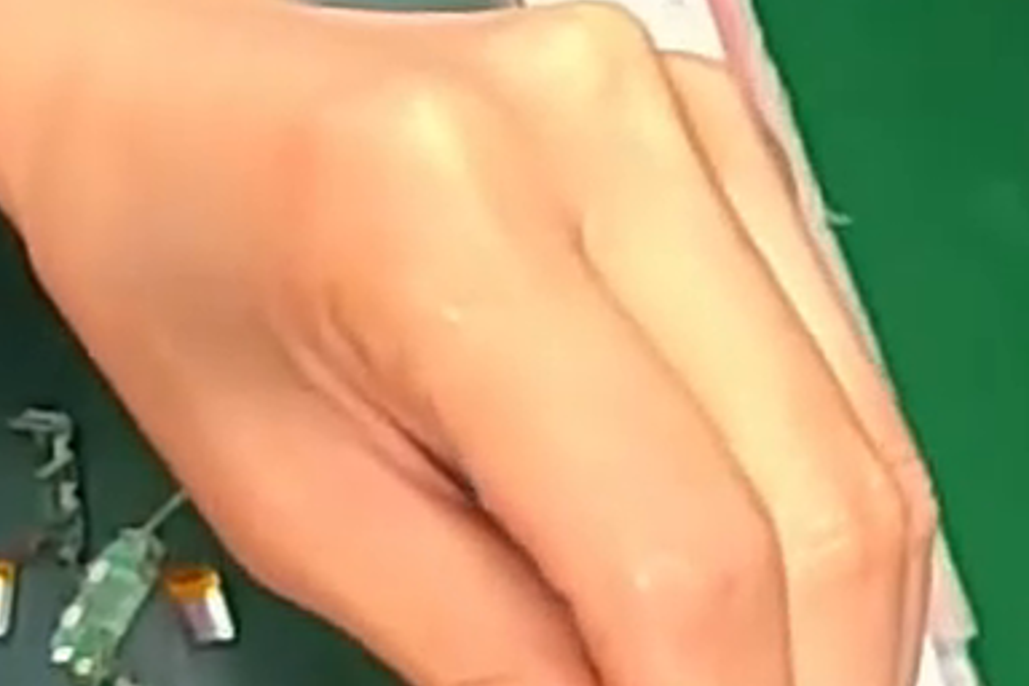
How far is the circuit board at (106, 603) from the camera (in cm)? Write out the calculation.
Endpoints: (145, 529), (71, 675)
Real span ≈ 3.2 cm
Span in pixels = sqrt((145 - 71)^2 + (675 - 529)^2) = 164 px
Focal length ≈ 2150 px
Distance = focal length * real span / span in pixels = 2150 * 3.2 / 164 = 42.0 cm
